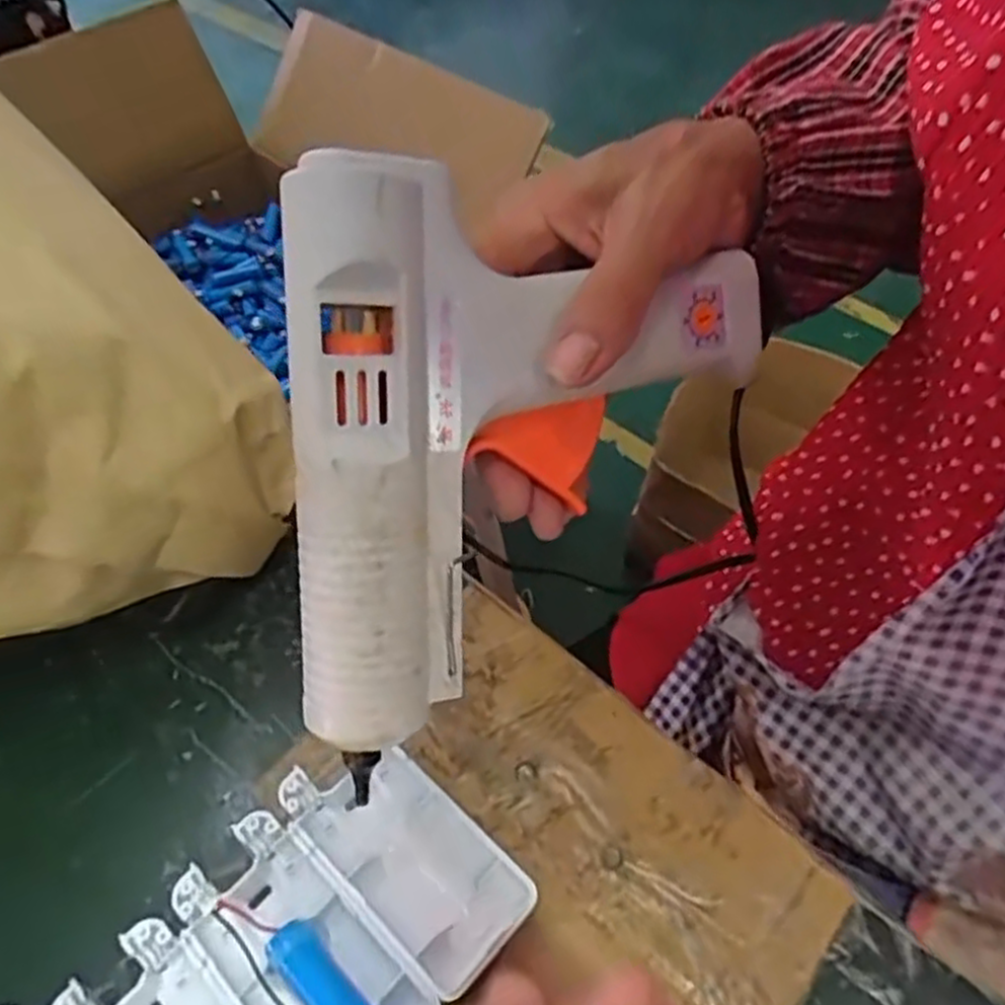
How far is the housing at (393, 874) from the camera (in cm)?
27.0
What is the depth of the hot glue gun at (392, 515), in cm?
25.3
